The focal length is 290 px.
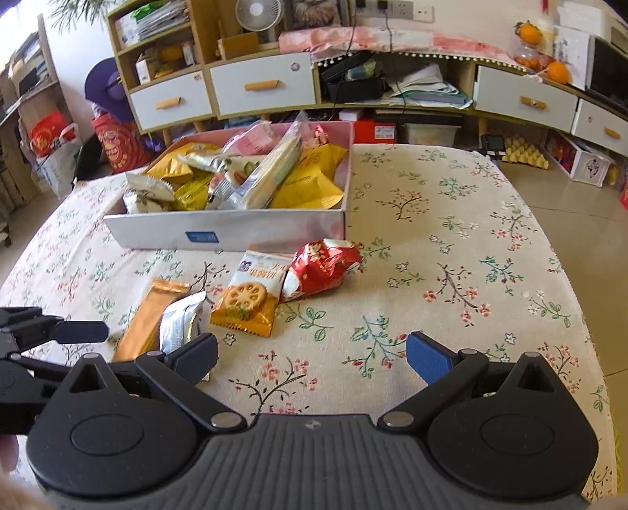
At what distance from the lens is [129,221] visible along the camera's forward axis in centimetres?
24.6

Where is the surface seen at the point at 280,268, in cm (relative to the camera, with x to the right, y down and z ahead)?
(-2.3, 0.1, 21.9)

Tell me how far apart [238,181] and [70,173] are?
166.5 cm

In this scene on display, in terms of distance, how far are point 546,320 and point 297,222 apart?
21.7cm

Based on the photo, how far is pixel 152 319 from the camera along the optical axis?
0.199 meters

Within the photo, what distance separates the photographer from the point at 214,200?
0.264 m

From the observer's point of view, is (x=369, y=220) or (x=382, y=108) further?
(x=382, y=108)

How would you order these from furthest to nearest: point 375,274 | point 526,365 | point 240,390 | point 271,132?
point 271,132, point 375,274, point 240,390, point 526,365

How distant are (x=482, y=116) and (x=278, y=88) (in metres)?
0.733

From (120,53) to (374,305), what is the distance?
131.0cm

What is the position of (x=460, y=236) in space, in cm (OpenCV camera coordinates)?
(13.8, -2.8, 24.5)

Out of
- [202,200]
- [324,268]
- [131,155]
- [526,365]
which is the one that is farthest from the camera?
[131,155]

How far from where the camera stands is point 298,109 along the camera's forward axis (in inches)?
36.74

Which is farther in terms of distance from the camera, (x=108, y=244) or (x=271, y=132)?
(x=108, y=244)

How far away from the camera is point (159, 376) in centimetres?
7.1

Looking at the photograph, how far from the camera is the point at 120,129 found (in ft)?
3.469

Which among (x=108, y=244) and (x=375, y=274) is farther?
(x=108, y=244)

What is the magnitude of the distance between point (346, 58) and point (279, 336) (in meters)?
0.926

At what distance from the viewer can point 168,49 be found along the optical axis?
859 millimetres

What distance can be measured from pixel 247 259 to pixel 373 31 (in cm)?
95.8

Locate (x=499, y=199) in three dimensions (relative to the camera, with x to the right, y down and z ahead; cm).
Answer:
(21.6, -7.8, 28.0)

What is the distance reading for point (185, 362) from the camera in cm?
9.7

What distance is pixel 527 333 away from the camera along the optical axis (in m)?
0.170
